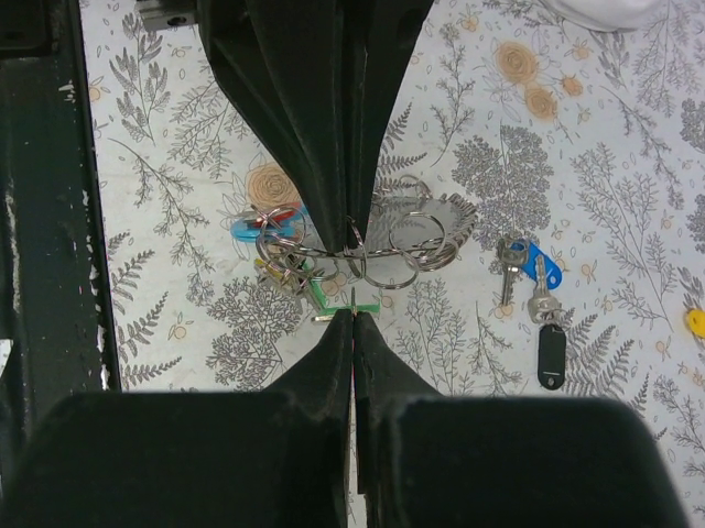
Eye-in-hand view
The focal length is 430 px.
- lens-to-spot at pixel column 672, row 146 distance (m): 0.383
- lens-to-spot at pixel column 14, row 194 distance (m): 0.267
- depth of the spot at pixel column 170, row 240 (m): 0.282
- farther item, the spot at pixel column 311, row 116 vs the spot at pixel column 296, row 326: spot at pixel column 296, row 326
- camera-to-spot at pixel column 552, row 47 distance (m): 0.375
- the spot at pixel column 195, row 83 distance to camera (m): 0.304
